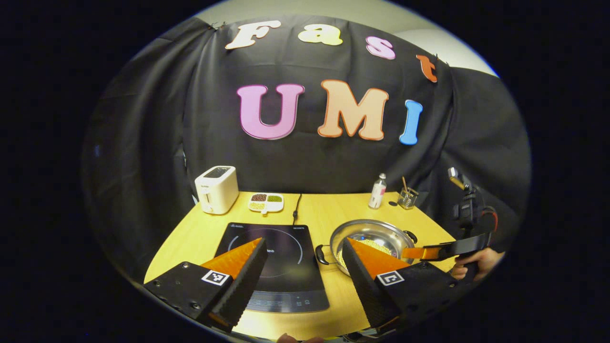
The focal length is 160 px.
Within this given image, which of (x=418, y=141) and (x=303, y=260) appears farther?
(x=418, y=141)

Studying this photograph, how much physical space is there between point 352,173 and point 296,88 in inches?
21.74

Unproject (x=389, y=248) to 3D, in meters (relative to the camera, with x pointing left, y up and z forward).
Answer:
(-0.263, -0.267, 0.371)

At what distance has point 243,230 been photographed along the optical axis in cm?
40.9

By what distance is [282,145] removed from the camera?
68.3 cm

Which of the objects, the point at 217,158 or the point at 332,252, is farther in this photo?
the point at 217,158

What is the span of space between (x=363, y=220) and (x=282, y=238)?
265mm

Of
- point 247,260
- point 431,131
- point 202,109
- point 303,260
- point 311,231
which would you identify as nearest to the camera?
point 247,260

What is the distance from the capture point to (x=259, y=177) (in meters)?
0.748

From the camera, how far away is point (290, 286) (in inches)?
9.62

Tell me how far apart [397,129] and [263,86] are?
709 mm

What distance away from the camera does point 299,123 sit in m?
0.643

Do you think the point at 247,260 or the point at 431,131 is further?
the point at 431,131

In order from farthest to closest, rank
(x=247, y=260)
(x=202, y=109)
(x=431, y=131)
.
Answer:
(x=431, y=131), (x=202, y=109), (x=247, y=260)

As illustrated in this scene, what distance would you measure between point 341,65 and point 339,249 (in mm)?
845

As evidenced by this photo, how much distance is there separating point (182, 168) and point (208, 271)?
0.806 m

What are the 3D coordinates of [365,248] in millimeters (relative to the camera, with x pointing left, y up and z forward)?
(-55, -76, 115)

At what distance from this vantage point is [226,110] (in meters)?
0.588

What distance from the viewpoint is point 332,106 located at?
607mm

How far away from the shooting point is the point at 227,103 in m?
0.572

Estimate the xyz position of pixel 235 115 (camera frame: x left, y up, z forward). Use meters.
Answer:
(0.323, 0.309, 0.602)

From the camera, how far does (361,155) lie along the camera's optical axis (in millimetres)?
730

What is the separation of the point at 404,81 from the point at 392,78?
8.4 centimetres
